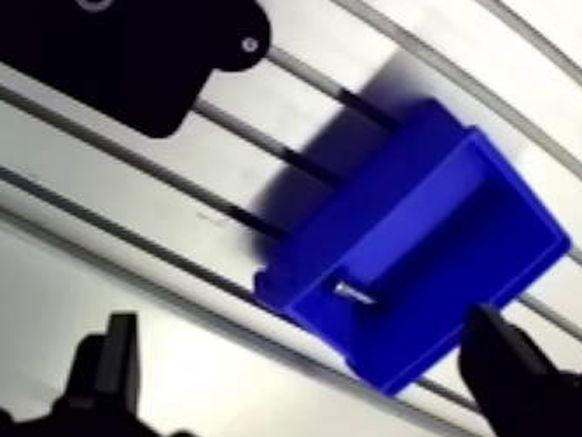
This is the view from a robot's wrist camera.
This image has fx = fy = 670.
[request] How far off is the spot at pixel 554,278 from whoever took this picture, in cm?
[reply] Relative to the camera, the spot at pixel 554,278 sits at a depth of 47.3 cm.
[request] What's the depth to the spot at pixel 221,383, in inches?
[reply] The distance between the lens and the spot at pixel 221,383 is 18.8 in.
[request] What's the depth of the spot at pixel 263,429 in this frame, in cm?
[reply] The spot at pixel 263,429 sits 50.1 cm from the camera.
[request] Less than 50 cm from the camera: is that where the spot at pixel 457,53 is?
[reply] yes
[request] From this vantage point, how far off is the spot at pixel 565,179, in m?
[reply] Along the camera's viewing axis, the spot at pixel 565,179 is 0.437 m out.
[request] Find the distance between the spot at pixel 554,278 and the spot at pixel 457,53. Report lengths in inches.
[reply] From the spot at pixel 554,278 to the spot at pixel 457,53 it is 7.5 in.
